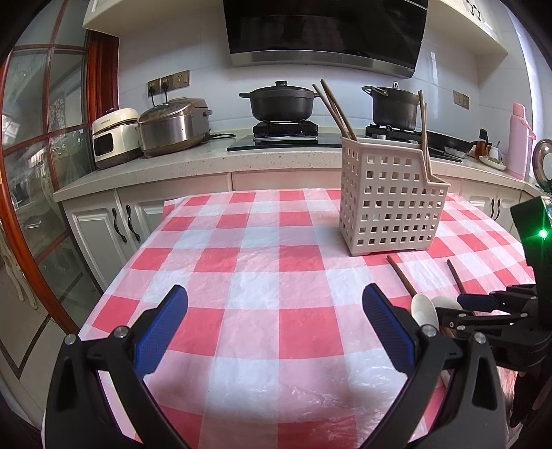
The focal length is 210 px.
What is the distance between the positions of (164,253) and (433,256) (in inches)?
16.27

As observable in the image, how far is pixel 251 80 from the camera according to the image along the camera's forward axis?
0.856 meters

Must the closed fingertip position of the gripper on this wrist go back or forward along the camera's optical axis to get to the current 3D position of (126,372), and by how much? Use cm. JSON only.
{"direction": "back", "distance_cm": 8.7}

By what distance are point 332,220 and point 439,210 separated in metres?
0.186

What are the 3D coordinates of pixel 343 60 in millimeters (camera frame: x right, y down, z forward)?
(315, -770, 722)

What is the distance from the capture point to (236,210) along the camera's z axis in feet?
1.393

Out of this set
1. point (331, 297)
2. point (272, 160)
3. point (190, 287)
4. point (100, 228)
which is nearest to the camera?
point (331, 297)

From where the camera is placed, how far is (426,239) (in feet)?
0.843

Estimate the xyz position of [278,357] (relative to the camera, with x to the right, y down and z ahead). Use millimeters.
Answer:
(3, 110, 156)

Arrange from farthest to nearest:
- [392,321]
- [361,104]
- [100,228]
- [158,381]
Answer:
[361,104] > [100,228] > [158,381] > [392,321]

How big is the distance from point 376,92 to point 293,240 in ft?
2.334

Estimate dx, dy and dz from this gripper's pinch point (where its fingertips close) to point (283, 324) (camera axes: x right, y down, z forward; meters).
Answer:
(0.008, 0.057, 0.057)

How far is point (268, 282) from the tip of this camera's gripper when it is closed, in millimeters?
114

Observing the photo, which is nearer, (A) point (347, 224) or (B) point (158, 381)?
(B) point (158, 381)

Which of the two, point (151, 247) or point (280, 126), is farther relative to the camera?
point (280, 126)

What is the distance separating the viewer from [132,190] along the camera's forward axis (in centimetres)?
51.9

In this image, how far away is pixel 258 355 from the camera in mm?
159

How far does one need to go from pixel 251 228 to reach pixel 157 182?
0.338 meters

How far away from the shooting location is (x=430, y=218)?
240 millimetres

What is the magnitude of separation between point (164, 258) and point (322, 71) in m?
1.052

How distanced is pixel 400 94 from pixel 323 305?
2.553 feet

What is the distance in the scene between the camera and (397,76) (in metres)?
0.791

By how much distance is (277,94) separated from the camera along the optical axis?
586 millimetres

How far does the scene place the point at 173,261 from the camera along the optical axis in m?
0.281

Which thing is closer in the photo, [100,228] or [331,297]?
[331,297]

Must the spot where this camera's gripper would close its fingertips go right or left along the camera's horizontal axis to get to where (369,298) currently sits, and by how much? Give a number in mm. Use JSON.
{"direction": "right", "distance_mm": 51}

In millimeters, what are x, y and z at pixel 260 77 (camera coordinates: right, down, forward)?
(-69, -729, 848)
